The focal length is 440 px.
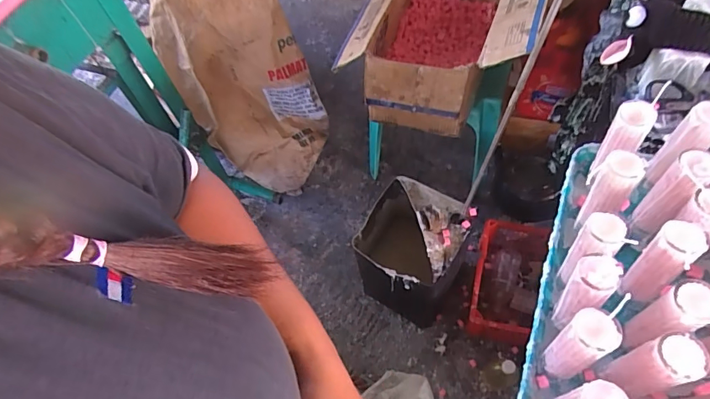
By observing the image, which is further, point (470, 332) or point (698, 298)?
point (470, 332)

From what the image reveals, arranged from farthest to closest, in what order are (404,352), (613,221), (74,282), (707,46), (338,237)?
(338,237)
(404,352)
(707,46)
(613,221)
(74,282)

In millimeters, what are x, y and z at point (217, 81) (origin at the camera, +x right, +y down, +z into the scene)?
(-449, -385, 1447)

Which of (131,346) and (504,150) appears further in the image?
(504,150)

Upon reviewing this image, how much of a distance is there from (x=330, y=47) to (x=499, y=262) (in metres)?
1.249

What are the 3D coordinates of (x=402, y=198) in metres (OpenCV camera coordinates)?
(0.140, -0.004, 1.310)

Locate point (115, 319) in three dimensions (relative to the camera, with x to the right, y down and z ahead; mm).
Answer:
(-103, 51, 190)

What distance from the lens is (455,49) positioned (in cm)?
130.2

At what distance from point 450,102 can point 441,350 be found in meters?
0.719

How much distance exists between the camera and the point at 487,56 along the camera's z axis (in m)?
0.972

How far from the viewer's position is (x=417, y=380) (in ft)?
3.543

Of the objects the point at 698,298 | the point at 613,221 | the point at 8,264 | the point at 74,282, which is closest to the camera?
the point at 8,264

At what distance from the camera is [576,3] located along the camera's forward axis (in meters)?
1.243

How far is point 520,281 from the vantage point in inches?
53.49

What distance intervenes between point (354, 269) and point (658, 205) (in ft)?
3.282

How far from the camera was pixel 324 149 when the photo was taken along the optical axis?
1738 millimetres

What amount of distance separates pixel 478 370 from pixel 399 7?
1.042 metres

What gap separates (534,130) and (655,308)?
115.0 cm

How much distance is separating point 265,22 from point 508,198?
0.936 metres

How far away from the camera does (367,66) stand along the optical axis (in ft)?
3.346

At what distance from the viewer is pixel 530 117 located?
1476mm

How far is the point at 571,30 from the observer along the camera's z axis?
1.240 m

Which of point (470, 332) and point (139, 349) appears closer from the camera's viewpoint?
point (139, 349)
